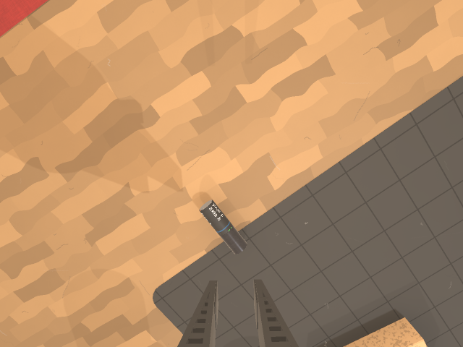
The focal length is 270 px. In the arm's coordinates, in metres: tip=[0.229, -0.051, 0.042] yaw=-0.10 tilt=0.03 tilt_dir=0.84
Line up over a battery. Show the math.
Battery: pixel (223, 227)
Going straight down, the gripper lands at: (232, 237)
Error right in the picture ≈ -0.008 m
Error up in the picture ≈ 0.009 m
Picture right, in the arm's axes = (cos(yaw), sin(yaw)) = (cos(-0.10), sin(-0.10)) = (0.995, -0.100)
Picture up, in the arm's axes = (-sin(yaw), cos(yaw)) = (0.100, 0.995)
Move = error right · picture right + error up · picture up = -0.008 · (0.995, -0.100) + 0.009 · (0.100, 0.995) = (-0.007, 0.010) m
Goal = tip + move = (0.229, -0.051) + (-0.007, 0.010) = (0.222, -0.041) m
Distance to move = √((-0.007)² + 0.010²) = 0.012 m
Already lined up (within 0.02 m)? 0.012 < 0.02, so yes
